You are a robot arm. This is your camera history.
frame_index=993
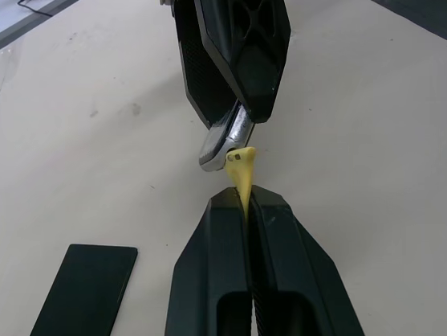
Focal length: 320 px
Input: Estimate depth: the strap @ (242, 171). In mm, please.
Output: 91 millimetres
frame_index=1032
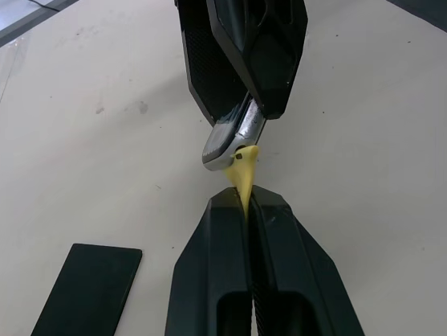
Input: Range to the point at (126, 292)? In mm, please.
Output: 180 millimetres
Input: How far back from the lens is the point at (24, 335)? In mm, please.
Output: 189 millimetres
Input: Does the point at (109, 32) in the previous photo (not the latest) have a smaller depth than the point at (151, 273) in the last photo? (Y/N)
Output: N
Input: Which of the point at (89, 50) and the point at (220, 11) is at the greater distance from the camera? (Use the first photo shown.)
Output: The point at (89, 50)
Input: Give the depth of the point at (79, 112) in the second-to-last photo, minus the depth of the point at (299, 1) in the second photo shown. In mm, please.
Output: 239 millimetres
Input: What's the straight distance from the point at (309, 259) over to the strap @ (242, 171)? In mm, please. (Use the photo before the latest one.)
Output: 33 millimetres
